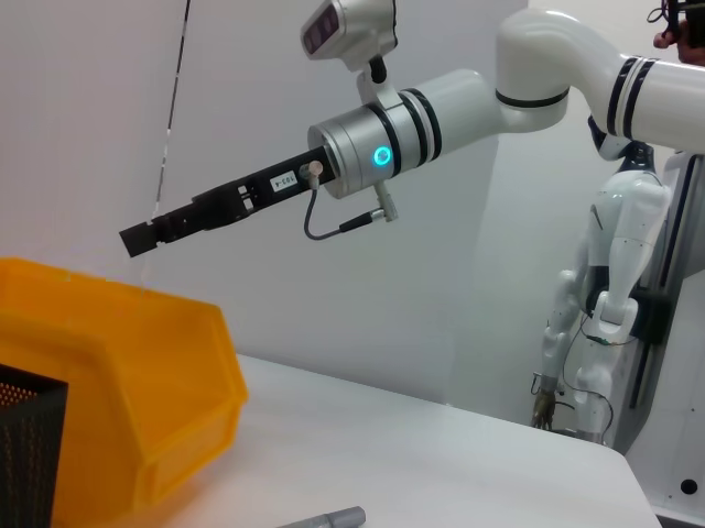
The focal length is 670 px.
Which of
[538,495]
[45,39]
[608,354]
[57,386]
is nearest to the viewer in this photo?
[57,386]

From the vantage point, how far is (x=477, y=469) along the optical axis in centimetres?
59.9

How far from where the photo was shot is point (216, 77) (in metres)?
0.82

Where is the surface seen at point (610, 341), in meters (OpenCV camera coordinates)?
(0.666, 0.188, 1.696)

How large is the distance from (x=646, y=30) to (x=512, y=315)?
42.45 inches

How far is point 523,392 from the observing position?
2.49 m

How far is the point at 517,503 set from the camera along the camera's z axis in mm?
542

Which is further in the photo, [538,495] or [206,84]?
[206,84]

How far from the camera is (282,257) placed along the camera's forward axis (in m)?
0.82

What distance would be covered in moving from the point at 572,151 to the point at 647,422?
97.7cm

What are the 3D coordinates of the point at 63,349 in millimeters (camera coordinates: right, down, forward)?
(-153, 45, 367)

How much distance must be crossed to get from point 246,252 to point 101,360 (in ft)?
1.53

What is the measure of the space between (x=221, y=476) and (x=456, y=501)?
182mm

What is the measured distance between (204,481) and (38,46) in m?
0.56

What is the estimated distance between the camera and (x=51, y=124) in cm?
77.9

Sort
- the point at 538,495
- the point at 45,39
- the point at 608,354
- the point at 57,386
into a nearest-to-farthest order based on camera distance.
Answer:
the point at 57,386 < the point at 538,495 < the point at 45,39 < the point at 608,354

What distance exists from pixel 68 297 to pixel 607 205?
1.67 m

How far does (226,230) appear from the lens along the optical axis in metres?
0.83

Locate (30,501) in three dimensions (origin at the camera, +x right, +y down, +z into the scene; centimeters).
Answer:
(-13.8, 10.3, 29.8)

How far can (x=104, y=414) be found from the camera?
0.36 m

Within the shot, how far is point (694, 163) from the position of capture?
1.80 m

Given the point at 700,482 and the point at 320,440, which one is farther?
the point at 700,482

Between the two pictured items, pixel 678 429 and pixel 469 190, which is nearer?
pixel 469 190
